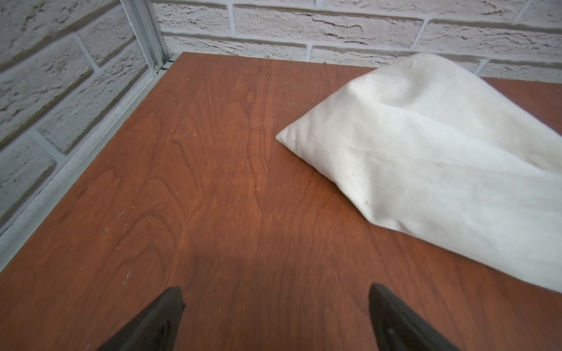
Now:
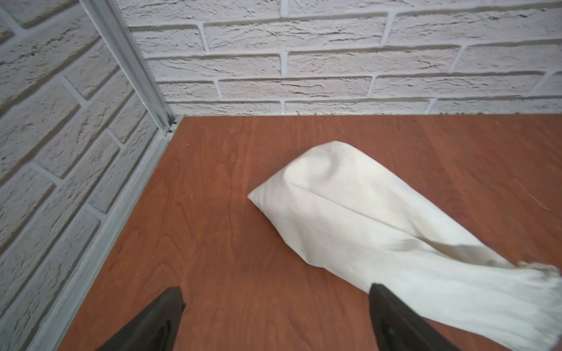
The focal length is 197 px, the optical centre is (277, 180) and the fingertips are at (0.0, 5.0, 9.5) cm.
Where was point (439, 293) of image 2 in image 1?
out of view
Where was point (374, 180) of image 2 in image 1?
[484, 100]
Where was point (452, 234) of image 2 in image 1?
out of view
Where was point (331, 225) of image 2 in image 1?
[444, 149]
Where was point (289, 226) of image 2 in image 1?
[355, 163]
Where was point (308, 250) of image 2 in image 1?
[383, 199]
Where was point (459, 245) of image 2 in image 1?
out of view
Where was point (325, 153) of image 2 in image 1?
[400, 71]
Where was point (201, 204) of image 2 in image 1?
[209, 144]
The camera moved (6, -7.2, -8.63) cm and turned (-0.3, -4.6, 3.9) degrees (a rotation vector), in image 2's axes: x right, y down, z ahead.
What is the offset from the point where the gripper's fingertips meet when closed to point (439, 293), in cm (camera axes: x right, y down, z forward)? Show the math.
Match in image 1: out of view, so can't triangulate
Depth by eye: about 18.8 cm
Right of the camera: about 15.6 cm
Down from the camera: about 10.1 cm
Offset = (right, down, depth) - fingertips = (15.6, 10.1, 18.8) - (0.0, 5.0, 9.5) = (15.6, 5.1, 9.3) cm
Between the fingers? no
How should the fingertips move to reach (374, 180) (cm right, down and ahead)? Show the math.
Match in image 1: (484, 100)
Lens distortion: small
Corrected for the turn = (484, 100) rotated by (0.3, 4.6, -3.9) degrees = (514, 75)
Shift in x = 514 - 374 = 140 px
Pixels from centre = 514 - 277 = 237 px
Depth = (focal length * move right - pixels from centre * move ahead) / shift = (197 * 6 - 237 * (-8.63)) / 140 = (1182 - (-2045.31)) / 140 = 3227.31 / 140 = 23.1 cm
Right of the camera = (x - centre x) * depth / focal length = (374 - 277) * 23.1 / 197 = 11.4 cm
Down from the camera = (y - centre y) * depth / focal length = (180 - 180) * 23.1 / 197 = 0.0 cm
Offset = (right, down, depth) - fingertips = (11.4, 0.0, 23.1) - (0.0, 5.0, 9.5) = (11.4, -5.0, 13.6) cm
Between the fingers? no
